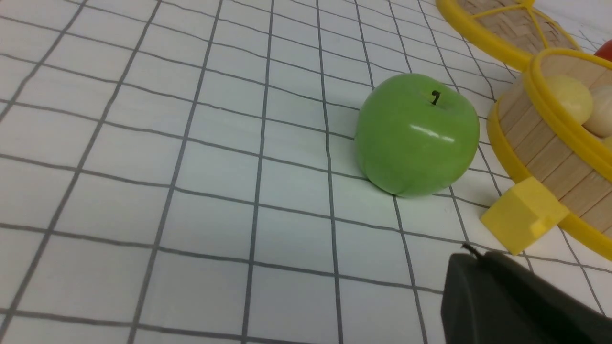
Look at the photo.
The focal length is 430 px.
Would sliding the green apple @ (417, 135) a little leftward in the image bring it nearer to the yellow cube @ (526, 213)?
no
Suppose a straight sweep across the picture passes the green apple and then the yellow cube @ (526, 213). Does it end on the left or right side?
right
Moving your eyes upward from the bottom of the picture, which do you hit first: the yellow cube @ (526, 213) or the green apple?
the yellow cube
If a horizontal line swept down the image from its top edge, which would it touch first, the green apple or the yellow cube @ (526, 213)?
the green apple
